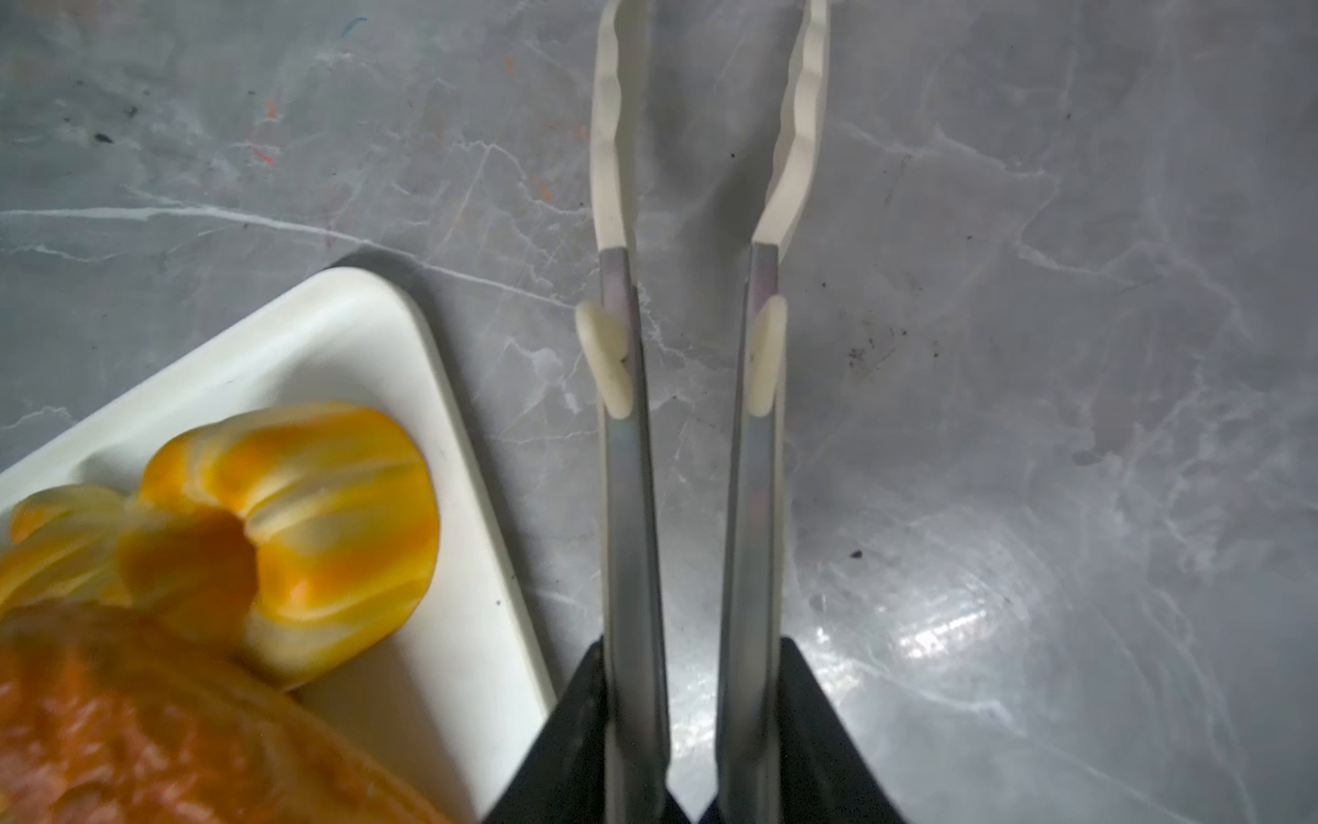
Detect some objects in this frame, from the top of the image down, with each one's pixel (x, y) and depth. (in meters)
1. yellow twisted bread: [287, 543]; 0.132 m
2. white plastic tray: [453, 702]; 0.173 m

